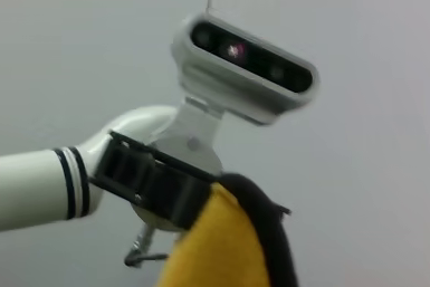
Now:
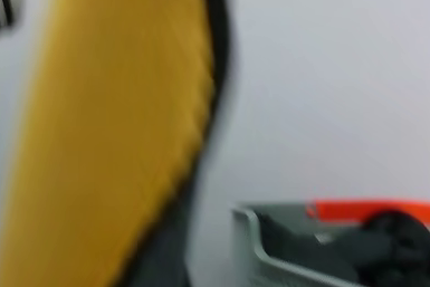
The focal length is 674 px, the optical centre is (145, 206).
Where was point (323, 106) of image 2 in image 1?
[357, 276]
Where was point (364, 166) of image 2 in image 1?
out of view
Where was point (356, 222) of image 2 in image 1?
out of view
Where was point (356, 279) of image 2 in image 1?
out of view
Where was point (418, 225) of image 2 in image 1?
out of view
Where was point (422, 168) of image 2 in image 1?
out of view
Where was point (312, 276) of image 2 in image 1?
out of view
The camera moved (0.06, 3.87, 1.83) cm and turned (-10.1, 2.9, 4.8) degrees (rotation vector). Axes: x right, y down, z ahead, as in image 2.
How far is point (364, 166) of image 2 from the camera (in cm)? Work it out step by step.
In image 1: out of view, so can't triangulate
Depth by eye ≈ 85.5 cm
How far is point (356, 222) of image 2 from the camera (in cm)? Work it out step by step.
In image 1: out of view, so can't triangulate
Depth by eye ≈ 75.4 cm
